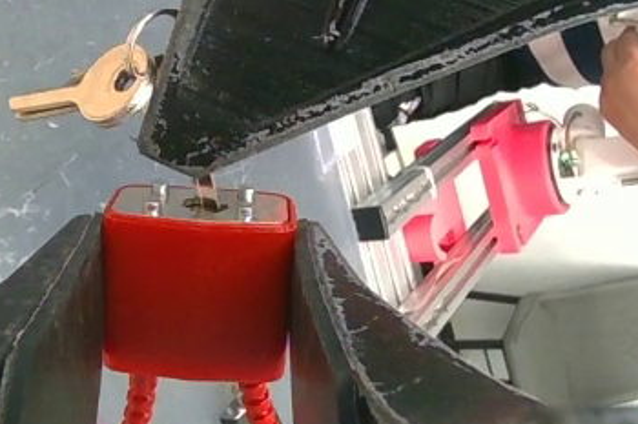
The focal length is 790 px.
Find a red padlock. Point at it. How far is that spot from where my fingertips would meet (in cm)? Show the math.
Where the fingertips would meet: pixel (199, 237), depth ≈ 14.8 cm
Red padlock: pixel (194, 246), depth ≈ 12.8 cm
Ahead = object depth - fingertip depth = 12.8 - 14.8 = -2.0 cm
Right of the fingertips ≈ 0.0 cm
Down from the fingertips ≈ -0.2 cm
Distance = √(ahead² + right² + down²) = √((-2.0)² + 0.0² + (-0.2)²) = 2.0 cm
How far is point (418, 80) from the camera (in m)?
0.117
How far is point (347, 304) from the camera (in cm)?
9.6
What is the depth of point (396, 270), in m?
0.714
